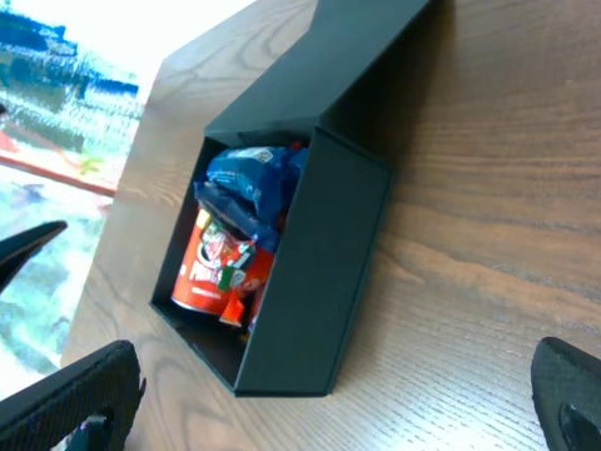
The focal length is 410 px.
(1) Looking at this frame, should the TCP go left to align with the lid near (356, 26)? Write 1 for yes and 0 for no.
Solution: 0
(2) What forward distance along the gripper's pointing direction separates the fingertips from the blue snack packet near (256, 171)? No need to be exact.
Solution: 201 mm
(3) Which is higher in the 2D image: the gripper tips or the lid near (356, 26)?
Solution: The lid near (356, 26)
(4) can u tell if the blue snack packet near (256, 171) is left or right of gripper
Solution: Left
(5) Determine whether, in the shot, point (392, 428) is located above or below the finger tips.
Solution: Below
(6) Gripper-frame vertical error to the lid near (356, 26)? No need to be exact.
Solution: Up 81 mm
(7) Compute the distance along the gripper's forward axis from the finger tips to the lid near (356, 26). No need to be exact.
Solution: 336 mm
